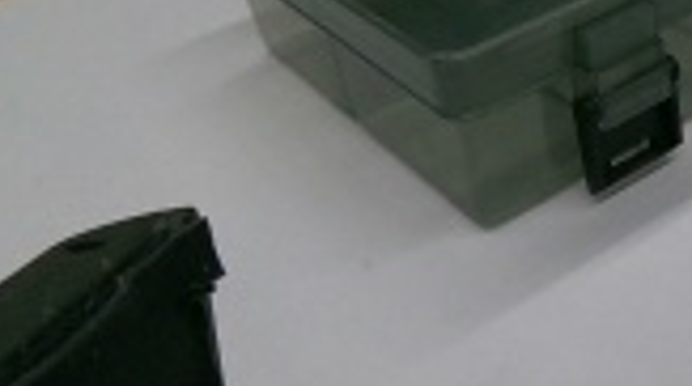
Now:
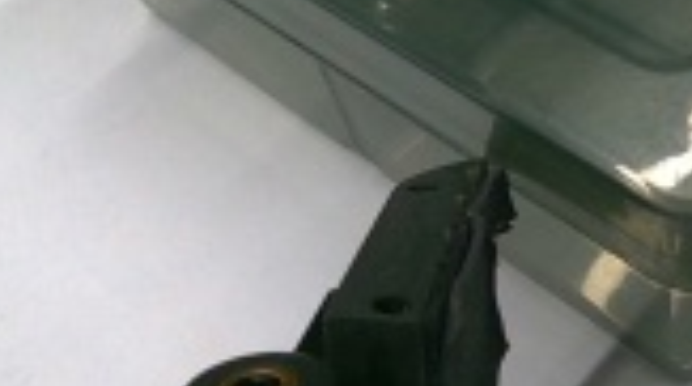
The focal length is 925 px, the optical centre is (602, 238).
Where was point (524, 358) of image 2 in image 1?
[401, 210]
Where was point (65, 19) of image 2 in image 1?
[223, 53]
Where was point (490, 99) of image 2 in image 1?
[381, 27]
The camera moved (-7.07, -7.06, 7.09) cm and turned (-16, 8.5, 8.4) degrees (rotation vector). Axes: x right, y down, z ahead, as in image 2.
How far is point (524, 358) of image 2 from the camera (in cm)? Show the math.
Match in image 1: (401, 210)
Lens distortion: small
Without the rotation = (401, 210) rotated by (16, -8.5, -8.4) degrees = (216, -21)
Parallax in y = -21 − 358 = -379 px
Pixels from centre = -21 − 238 = -259 px
Depth = (focal length × move down − pixels from centre × move ahead) ÷ parallax = (925 × (-7.06) − (-259) × 7.09) ÷ (-379) = (-6530.5 − (-1836.31)) ÷ (-379) = -4694.19 ÷ (-379) = 12.4 cm
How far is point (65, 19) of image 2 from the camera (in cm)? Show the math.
Match in image 1: (223, 53)
Lens distortion: small
Without the rotation = (223, 53) rotated by (16, -8.5, -8.4) degrees = (-47, -186)
Parallax in y = -186 − 19 = -205 px
Pixels from centre = -186 − 238 = -424 px
Depth = (focal length × move down − pixels from centre × move ahead) ÷ parallax = (925 × (-7.06) − (-424) × 7.09) ÷ (-205) = (-6530.5 − (-3006.16)) ÷ (-205) = -3524.34 ÷ (-205) = 17.2 cm
